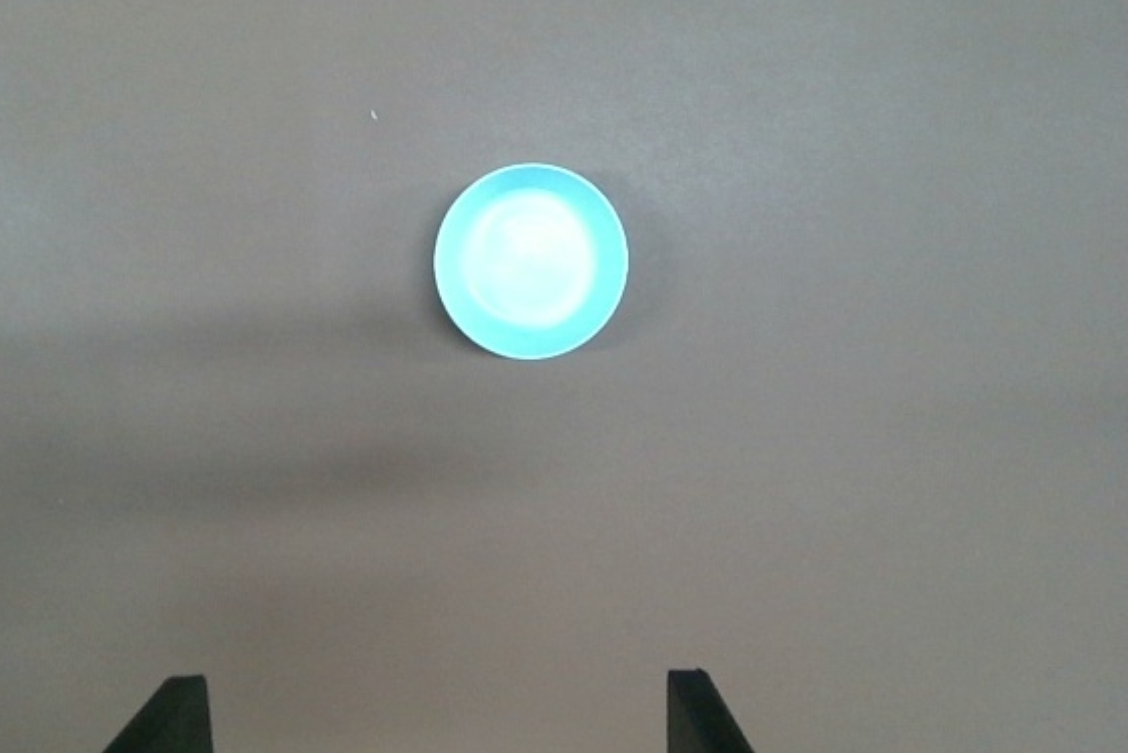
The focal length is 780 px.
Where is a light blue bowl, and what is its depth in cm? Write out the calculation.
Location: (532, 249)
Edge pixels: (434, 262), (627, 262)
Span in the image = 627 - 434 = 193 px
True span ≈ 12.2 cm
Depth = focal length * true span / span in the image = 780 * 12.2 / 193 = 49.3 cm
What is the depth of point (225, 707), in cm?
59.7
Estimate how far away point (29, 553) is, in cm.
57.4
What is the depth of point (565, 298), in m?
0.519
